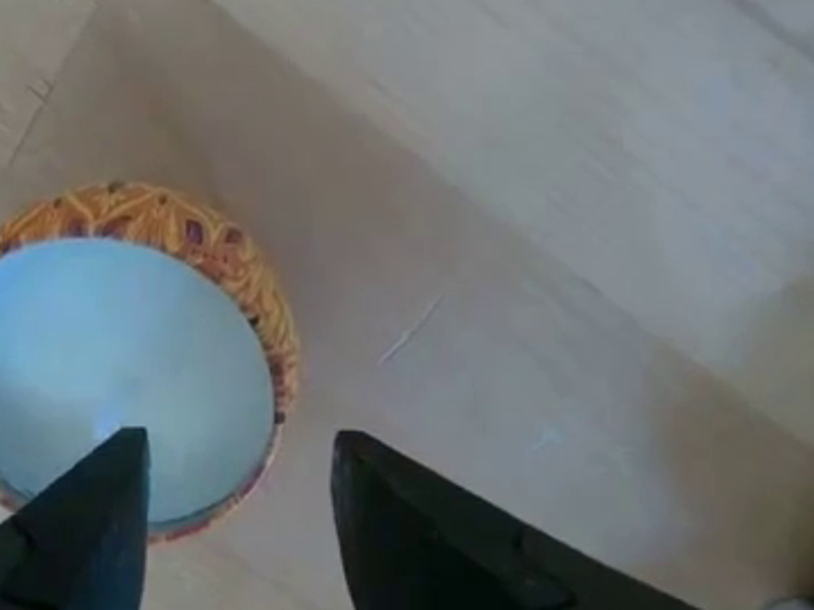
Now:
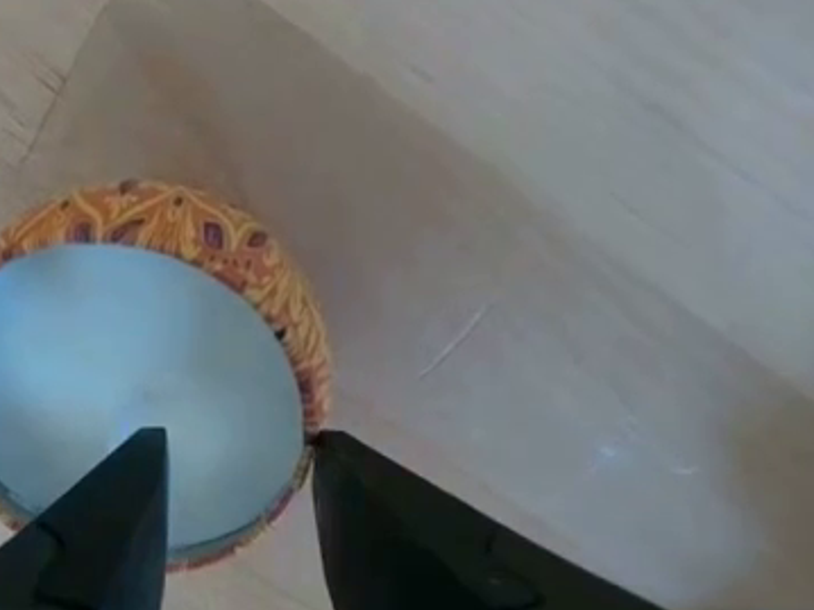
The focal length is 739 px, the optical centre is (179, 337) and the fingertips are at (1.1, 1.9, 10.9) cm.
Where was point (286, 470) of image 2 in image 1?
[257, 447]
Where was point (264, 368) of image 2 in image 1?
[238, 354]
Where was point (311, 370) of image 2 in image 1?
[282, 355]
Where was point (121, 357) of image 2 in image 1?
[107, 343]
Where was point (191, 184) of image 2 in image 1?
[171, 185]
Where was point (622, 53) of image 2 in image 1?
[556, 73]
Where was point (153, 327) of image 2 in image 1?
[136, 314]
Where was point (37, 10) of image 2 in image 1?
[26, 21]
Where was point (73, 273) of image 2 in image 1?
[65, 265]
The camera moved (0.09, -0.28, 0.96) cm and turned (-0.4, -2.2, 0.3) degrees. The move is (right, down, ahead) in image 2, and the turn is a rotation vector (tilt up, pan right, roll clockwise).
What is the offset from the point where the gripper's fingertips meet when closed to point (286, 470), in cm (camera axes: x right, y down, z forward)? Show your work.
Same point in image 1: (257, 447)
Lens distortion: small
Corrected for the turn = (257, 447) rotated by (0.4, 2.2, -0.3) degrees = (286, 442)
Disparity in y = 442 - 470 = -28 px
Pixels from centre = 442 - 337 = 105 px
Depth = (focal length * move down - pixels from centre * move ahead) / disparity = (739 * (-0.28) - 105 * 0.96) / (-28) = (-206.92 - 100.8) / (-28) = -307.72 / (-28) = 11.0 cm
Right of the camera = (x - centre x) * depth / focal length = (286 - 179) * 11.0 / 739 = 1.6 cm
Down from the camera = (y - centre y) * depth / focal length = (470 - 337) * 11.0 / 739 = 2.0 cm
From the fingertips = (right, down, depth) - fingertips = (1.6, 2.0, 11.0) - (1.1, 1.9, 10.9) = (0.5, 0.1, 0.1) cm
Between the fingers? yes
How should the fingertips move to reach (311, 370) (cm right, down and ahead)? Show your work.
Same point in image 1: (282, 355)
Lens distortion: small
Corrected for the turn = (282, 355) rotated by (0.4, 2.2, -0.3) degrees = (311, 349)
Disparity in y = 349 - 370 = -21 px
Pixels from centre = 349 - 337 = 12 px
Depth = (focal length * move down - pixels from centre * move ahead) / disparity = (739 * (-0.28) - 12 * 0.96) / (-21) = (-206.92 - 11.52) / (-21) = -218.44 / (-21) = 10.4 cm
Right of the camera = (x - centre x) * depth / focal length = (311 - 179) * 10.4 / 739 = 1.9 cm
Down from the camera = (y - centre y) * depth / focal length = (370 - 337) * 10.4 / 739 = 0.5 cm
From the fingertips = (right, down, depth) - fingertips = (1.9, 0.5, 10.4) - (1.1, 1.9, 10.9) = (0.8, -1.4, -0.5) cm
Between the fingers? maybe
